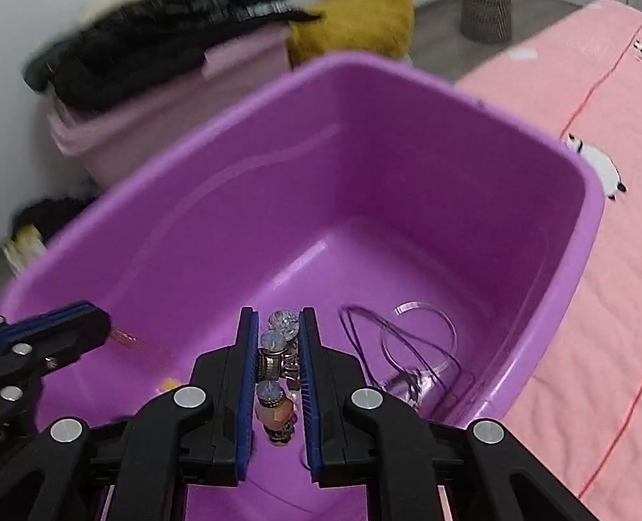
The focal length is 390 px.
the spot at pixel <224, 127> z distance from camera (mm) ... 265
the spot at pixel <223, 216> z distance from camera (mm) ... 310
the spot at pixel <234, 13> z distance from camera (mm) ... 846
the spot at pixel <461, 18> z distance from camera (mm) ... 1578
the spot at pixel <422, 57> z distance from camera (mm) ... 1518
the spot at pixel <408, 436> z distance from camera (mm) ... 71
